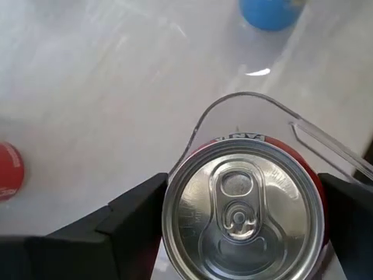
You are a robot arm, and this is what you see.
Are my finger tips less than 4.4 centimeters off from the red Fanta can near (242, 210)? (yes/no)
Yes
